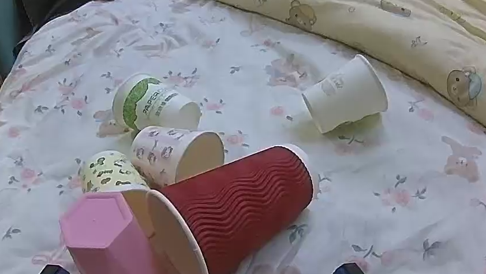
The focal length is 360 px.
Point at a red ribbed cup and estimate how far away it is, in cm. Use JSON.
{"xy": [232, 207], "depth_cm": 25.0}
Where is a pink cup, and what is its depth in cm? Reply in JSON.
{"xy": [107, 244], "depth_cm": 21.0}
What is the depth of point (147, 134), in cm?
34.1
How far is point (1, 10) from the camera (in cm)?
56.9
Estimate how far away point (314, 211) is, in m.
0.313
